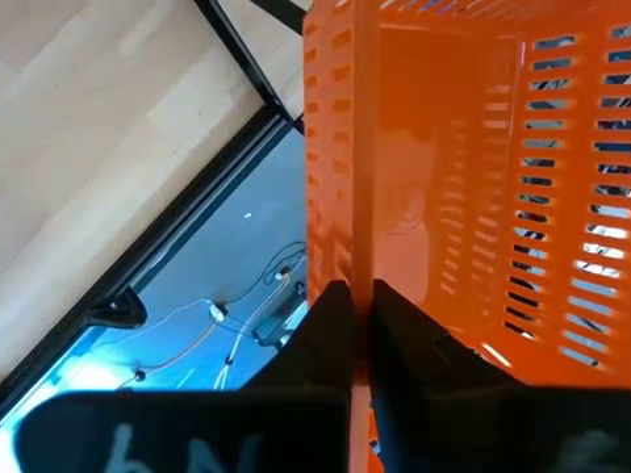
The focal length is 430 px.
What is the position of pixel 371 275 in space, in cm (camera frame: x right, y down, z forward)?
(1.2, 0.8, 9.4)

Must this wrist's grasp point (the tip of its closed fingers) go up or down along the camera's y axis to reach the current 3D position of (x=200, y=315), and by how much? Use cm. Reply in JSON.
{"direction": "down", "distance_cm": 46.0}

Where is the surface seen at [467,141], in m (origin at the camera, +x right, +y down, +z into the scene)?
(0.065, -0.041, 0.186)

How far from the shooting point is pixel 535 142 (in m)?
0.18

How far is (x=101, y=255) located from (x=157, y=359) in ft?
7.73

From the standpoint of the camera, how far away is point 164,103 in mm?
355

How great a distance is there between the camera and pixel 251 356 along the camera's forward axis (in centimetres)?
358.3

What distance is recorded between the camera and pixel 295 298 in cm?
342.0

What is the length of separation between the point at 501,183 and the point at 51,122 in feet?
0.98

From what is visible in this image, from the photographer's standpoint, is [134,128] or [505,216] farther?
[134,128]

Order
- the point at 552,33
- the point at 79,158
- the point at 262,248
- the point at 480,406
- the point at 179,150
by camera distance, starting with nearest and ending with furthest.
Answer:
the point at 480,406 < the point at 552,33 < the point at 79,158 < the point at 179,150 < the point at 262,248

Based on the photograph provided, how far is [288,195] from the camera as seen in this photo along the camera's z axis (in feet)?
7.68

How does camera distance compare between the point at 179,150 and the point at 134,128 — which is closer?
the point at 134,128

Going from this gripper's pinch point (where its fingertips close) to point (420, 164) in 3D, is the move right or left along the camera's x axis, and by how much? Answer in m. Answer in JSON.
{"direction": "right", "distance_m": 0.037}

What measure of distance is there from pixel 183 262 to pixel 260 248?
0.57 m

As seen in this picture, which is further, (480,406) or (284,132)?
(284,132)

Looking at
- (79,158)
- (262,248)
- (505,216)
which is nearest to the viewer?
(505,216)

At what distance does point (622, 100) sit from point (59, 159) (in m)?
0.35

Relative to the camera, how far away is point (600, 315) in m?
0.17

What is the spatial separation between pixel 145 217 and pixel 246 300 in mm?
2452

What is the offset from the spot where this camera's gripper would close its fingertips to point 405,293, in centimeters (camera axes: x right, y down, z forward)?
(3.5, 0.8, 9.0)

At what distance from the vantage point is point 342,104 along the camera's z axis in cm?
9.4

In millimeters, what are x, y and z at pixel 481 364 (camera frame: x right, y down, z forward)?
(25, 19, 65)

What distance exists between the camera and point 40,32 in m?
0.26

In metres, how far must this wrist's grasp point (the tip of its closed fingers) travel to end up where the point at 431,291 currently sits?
0.11

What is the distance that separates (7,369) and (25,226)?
0.20m

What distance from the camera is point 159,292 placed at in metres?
2.10
